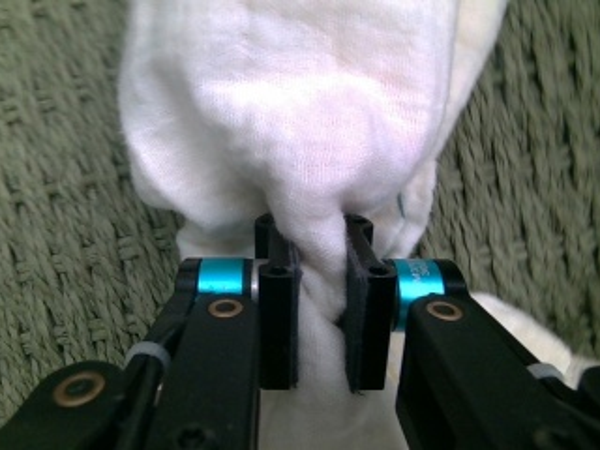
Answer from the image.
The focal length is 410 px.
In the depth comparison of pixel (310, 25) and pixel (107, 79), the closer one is pixel (310, 25).
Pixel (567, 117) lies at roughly 4.5 inches from the camera.
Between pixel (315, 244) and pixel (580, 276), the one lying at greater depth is pixel (580, 276).
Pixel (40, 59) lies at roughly 4.0 inches from the camera.
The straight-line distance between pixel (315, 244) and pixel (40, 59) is 3.5 inches.
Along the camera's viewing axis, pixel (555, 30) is 4.4 inches out.
